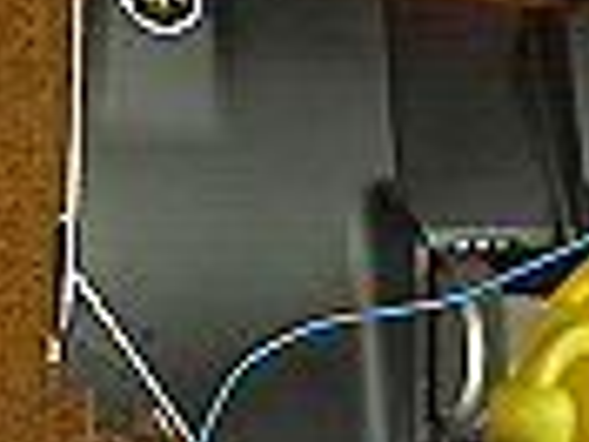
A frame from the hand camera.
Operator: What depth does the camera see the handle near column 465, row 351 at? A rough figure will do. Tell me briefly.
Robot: Approximately 38 cm.
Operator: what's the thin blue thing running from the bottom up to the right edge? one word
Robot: Cord
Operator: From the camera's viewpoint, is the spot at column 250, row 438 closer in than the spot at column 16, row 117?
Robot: yes
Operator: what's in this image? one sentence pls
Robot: A blurry close-up of a dark grey object on a brown surface, with a blue cord crossing it, a thin white line along its left side and part of something yellow at the lower right.
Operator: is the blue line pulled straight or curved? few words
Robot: Curved, not straight
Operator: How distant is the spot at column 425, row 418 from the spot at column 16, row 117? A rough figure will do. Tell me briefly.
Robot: That's roughly 52 cm.
